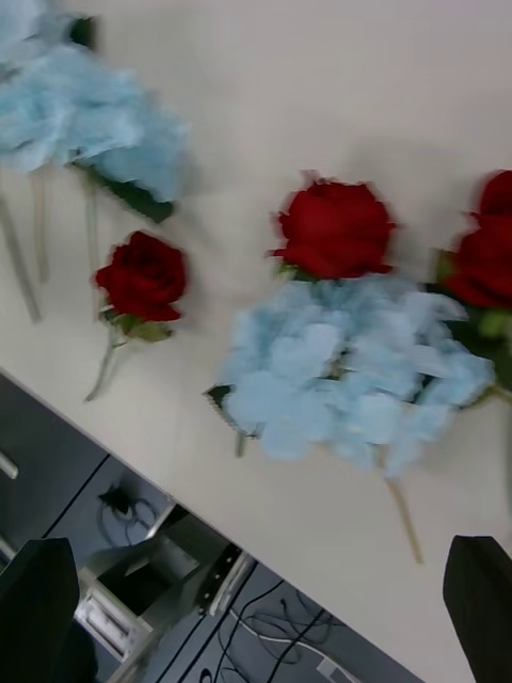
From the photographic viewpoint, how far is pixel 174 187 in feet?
1.197

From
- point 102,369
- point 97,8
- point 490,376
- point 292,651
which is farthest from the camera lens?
point 292,651

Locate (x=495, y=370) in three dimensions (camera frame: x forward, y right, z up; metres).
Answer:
(0.243, 0.143, -0.016)

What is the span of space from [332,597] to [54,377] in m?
0.474

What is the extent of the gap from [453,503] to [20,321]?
601mm

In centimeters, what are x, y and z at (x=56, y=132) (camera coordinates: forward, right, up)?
(30.8, -14.4, 15.6)

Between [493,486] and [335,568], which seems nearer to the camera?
[493,486]

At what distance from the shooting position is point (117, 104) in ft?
1.083

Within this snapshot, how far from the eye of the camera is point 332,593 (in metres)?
0.466

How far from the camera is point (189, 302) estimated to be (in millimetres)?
427

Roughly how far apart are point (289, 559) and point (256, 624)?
5.834ft

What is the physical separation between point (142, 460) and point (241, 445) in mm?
186

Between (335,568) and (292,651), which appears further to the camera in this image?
(292,651)

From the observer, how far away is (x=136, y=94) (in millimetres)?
342

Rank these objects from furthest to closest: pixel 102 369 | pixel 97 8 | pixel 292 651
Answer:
pixel 292 651 > pixel 102 369 > pixel 97 8

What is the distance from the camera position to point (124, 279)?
0.372 metres

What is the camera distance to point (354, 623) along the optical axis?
1.520ft

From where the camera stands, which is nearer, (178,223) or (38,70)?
(38,70)

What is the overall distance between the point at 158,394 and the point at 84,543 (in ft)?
7.935

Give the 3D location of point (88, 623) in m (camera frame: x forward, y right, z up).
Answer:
(0.588, -0.230, -0.398)

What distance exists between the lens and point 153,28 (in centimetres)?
34.4

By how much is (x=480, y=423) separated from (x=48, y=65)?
1.365ft

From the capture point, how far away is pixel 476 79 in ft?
0.807
